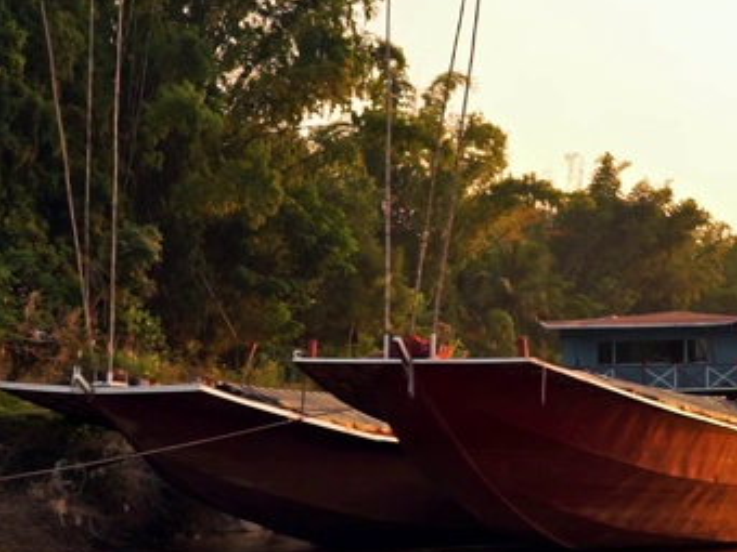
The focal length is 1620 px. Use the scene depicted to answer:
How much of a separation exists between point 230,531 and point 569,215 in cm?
4935

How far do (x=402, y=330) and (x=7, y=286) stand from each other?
17.5 metres

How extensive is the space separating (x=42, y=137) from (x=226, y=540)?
11240 millimetres

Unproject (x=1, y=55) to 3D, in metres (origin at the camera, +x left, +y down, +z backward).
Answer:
(7.03, -4.24, -31.81)

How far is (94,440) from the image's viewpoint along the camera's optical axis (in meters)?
23.4

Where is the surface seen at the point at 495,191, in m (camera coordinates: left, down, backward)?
(-4.18, -2.79, -53.36)

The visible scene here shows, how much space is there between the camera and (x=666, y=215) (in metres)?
72.9

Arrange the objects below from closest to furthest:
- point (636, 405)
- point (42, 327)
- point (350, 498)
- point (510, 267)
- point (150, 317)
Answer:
1. point (636, 405)
2. point (350, 498)
3. point (42, 327)
4. point (150, 317)
5. point (510, 267)

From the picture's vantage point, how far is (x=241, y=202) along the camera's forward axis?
120 ft

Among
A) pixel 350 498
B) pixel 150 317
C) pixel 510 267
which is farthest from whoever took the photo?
pixel 510 267

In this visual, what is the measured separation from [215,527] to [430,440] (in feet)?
23.3

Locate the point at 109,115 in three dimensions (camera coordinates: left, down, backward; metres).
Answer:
(5.48, -3.40, -35.00)

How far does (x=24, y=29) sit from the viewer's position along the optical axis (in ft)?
107

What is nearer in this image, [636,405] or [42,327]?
[636,405]

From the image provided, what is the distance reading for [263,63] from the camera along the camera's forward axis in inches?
1493

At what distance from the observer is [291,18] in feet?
125

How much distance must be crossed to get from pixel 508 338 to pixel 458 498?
121ft

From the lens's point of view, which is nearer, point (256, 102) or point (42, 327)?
point (42, 327)

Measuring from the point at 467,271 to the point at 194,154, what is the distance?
26.8 m

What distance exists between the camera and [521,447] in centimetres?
1919

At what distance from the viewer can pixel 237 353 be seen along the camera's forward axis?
130 ft

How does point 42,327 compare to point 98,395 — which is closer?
point 98,395

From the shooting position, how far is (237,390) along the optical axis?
21474mm
